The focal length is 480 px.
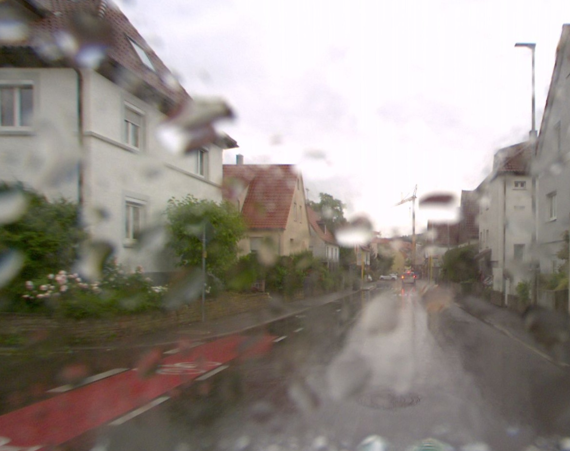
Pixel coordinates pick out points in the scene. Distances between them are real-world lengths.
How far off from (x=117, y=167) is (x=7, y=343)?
608 centimetres

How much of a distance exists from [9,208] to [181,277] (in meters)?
7.15

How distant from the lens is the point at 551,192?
1847cm

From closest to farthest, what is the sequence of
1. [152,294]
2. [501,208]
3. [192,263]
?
[152,294] → [192,263] → [501,208]

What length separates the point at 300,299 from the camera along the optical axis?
28.2 m

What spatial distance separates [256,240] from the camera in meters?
33.9

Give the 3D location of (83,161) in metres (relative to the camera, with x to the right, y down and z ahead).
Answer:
(-5.10, -1.60, 14.58)

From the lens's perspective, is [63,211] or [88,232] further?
[88,232]

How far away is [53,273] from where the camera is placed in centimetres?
1252

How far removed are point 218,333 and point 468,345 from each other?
71.2ft

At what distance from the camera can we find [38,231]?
485 inches

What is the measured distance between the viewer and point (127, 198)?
52.8ft

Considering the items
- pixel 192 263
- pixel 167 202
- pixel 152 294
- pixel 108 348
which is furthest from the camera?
pixel 167 202

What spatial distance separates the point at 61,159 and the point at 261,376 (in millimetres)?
10074

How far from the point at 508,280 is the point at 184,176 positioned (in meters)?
13.2

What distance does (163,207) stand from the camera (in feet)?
59.3

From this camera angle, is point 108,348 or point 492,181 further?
point 492,181

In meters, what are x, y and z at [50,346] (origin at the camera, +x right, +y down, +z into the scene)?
(-4.59, 2.49, 10.93)

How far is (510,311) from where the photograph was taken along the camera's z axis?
15590 millimetres

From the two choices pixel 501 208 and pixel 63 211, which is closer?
pixel 63 211

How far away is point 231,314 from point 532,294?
34.0 ft

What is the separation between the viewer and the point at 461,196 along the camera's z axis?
48721 millimetres

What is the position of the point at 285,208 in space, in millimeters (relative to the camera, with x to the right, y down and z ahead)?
(262, -1114, 34348)
